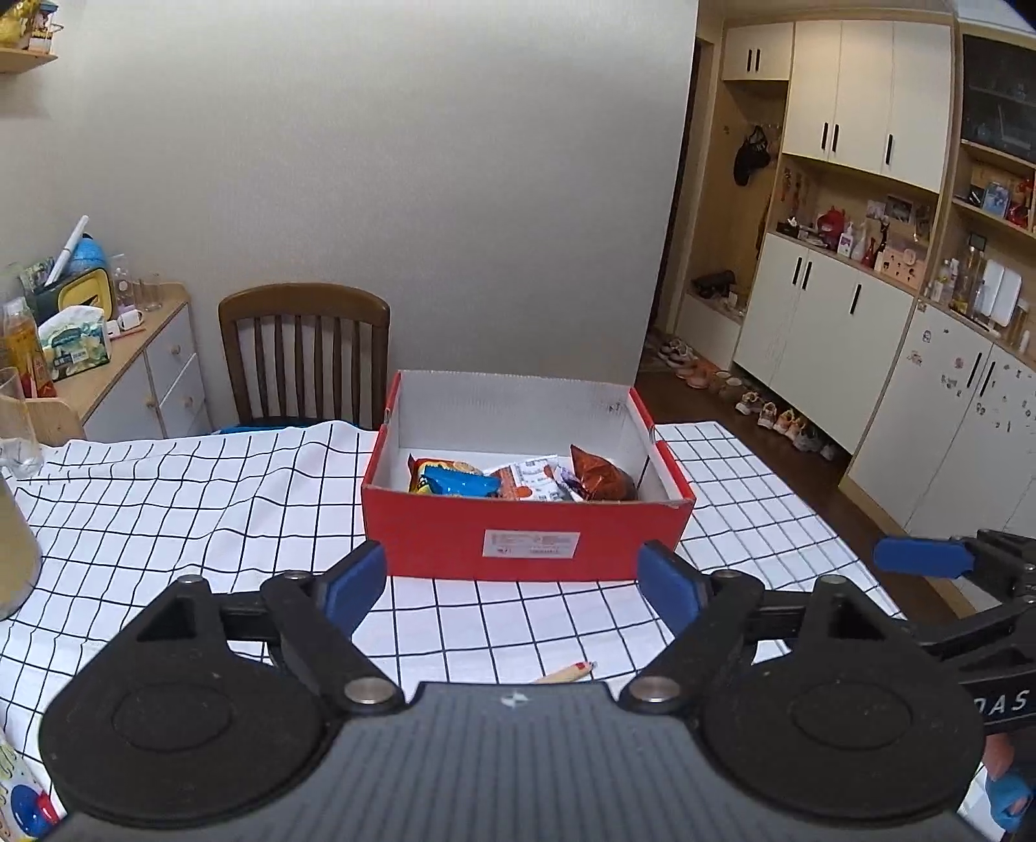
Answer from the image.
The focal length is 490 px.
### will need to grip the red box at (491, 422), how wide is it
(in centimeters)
Something like 28.4 centimeters.

